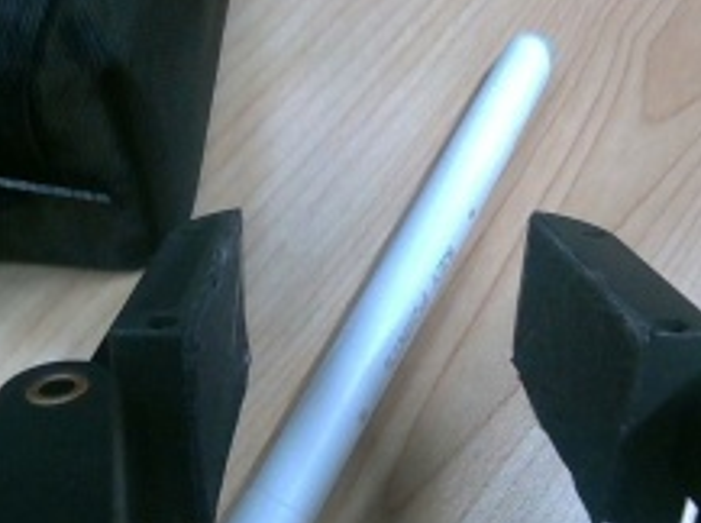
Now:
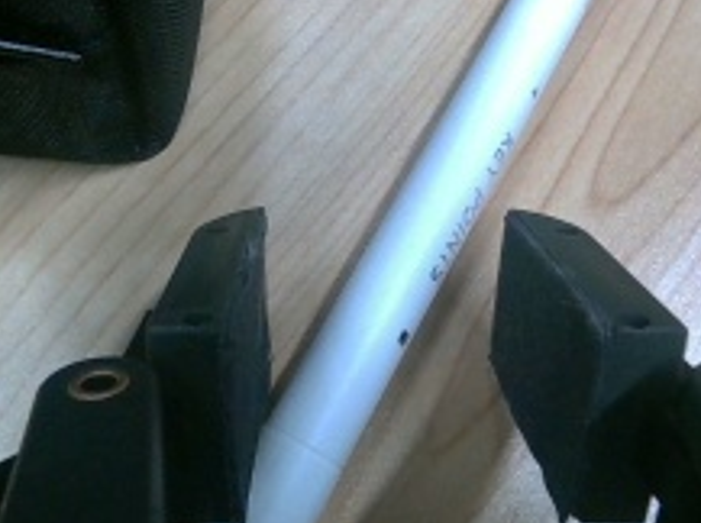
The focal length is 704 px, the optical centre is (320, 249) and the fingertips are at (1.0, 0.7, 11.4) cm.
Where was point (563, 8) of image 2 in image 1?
[497, 142]
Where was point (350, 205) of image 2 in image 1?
[323, 305]
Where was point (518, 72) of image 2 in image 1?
[462, 192]
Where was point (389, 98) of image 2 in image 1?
[356, 216]
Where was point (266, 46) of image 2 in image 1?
[257, 172]
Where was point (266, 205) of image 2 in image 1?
[254, 304]
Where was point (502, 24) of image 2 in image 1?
[450, 151]
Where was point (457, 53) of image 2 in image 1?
[412, 178]
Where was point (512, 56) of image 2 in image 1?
[458, 177]
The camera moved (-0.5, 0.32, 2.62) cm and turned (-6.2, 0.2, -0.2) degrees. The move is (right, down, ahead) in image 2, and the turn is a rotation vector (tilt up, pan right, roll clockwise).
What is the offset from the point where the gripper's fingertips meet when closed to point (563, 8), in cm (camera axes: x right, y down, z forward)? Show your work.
Same point in image 1: (497, 142)
Lens distortion: small
Corrected for the turn = (497, 142) rotated by (6.2, -0.2, 0.2) degrees = (499, 63)
Shift in x = 499 − 563 = -64 px
Pixels from centre = 499 − 320 = 179 px
Depth = (focal length × move right − pixels from centre × move ahead) / shift = (704 × (-0.5) − 179 × 2.62) / (-64) = (-352 − 468.98) / (-64) = -820.98 / (-64) = 12.8 cm
Right of the camera = (x − centre x) × depth / focal length = (563 − 320) × 12.8 / 704 = 4.4 cm
Down from the camera = (y − centre y) × depth / focal length = (8 − 249) × 12.8 / 704 = -4.4 cm
Offset = (right, down, depth) − fingertips = (4.4, -4.4, 12.8) − (1.0, 0.7, 11.4) = (3.4, -5.1, 1.4) cm
Would the fingertips close on that exact spot? no
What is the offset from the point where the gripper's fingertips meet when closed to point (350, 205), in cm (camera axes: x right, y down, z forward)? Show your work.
Same point in image 1: (323, 305)
Lens distortion: small
Corrected for the turn = (323, 305) rotated by (6.2, -0.2, 0.2) degrees = (320, 229)
Shift in x = 320 − 350 = -30 px
Pixels from centre = 320 − 320 = 0 px
Depth = (focal length × move right − pixels from centre × move ahead) / shift = (704 × (-0.5) − 0 × 2.62) / (-30) = (-352 − 0) / (-30) = -352 / (-30) = 11.7 cm
Right of the camera = (x − centre x) × depth / focal length = (350 − 320) × 11.7 / 704 = 0.5 cm
Down from the camera = (y − centre y) × depth / focal length = (205 − 249) × 11.7 / 704 = -0.7 cm
Offset = (right, down, depth) − fingertips = (0.5, -0.7, 11.7) − (1.0, 0.7, 11.4) = (-0.5, -1.4, 0.3) cm
Would the fingertips close on that exact spot? maybe
